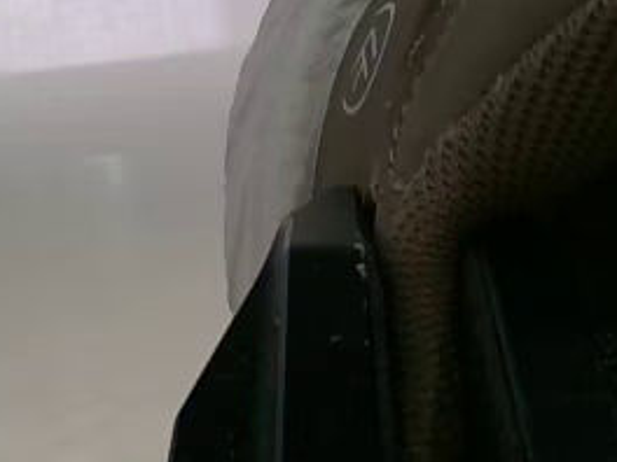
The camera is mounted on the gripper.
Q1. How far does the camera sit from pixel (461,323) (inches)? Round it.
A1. 3 in.

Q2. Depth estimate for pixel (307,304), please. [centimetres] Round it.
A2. 7 cm.

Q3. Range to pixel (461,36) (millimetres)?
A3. 77 mm.

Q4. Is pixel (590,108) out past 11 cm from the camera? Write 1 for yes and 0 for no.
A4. 0

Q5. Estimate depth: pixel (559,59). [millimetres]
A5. 67 mm.

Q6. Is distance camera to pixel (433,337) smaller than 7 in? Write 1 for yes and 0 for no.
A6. 1

